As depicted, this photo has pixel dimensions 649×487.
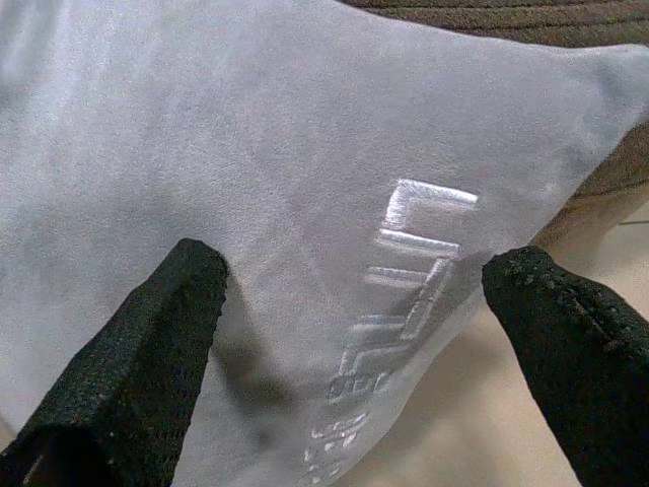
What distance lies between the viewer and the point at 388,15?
13.1 cm

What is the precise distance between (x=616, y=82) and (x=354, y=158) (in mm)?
68

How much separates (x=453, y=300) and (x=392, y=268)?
26mm

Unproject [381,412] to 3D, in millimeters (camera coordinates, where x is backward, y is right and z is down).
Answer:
(-150, 21, 61)

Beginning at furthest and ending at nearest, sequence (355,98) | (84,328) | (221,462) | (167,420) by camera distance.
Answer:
1. (221,462)
2. (84,328)
3. (355,98)
4. (167,420)

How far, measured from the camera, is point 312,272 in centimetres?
10.9

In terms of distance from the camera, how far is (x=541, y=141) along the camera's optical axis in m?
0.104

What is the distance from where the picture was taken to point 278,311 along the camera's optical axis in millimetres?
111

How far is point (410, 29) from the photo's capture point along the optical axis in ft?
0.328

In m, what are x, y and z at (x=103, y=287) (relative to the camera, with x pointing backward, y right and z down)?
(-0.116, -0.062, 0.013)

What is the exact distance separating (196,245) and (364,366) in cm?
6.5

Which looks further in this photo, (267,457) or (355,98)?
(267,457)

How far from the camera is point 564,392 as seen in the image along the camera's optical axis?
0.076 metres

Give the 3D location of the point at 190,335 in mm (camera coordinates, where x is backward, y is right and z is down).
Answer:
(-81, -26, 18)

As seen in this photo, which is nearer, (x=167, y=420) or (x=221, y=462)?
(x=167, y=420)

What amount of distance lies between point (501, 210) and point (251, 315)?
0.235ft

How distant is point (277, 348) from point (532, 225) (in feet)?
0.260

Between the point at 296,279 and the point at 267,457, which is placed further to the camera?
the point at 267,457

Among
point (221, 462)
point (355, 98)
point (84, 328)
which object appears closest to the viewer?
point (355, 98)

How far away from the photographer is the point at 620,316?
0.224 feet

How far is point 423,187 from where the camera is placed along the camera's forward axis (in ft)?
0.333

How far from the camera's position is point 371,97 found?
9.8 cm

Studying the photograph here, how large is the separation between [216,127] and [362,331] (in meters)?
0.068
